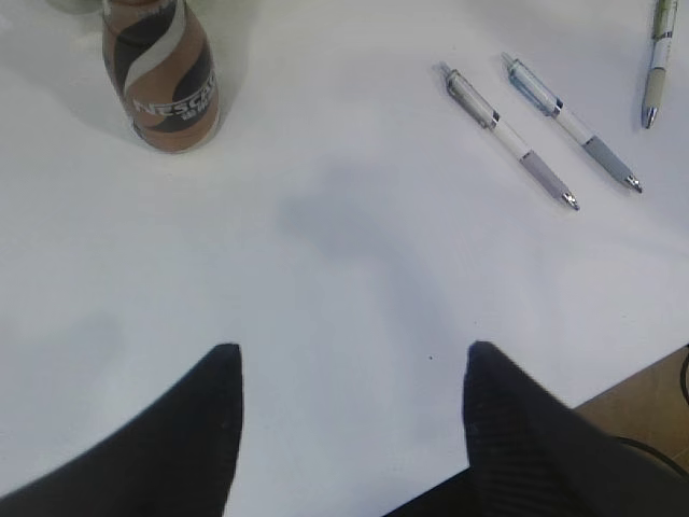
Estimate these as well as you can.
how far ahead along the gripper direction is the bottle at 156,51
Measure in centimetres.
17.5
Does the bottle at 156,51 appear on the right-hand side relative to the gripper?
No
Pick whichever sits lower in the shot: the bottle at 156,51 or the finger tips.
The finger tips
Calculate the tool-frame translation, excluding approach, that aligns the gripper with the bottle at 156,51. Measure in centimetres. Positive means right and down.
[-9.5, -6.6]
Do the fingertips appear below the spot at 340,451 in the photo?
No
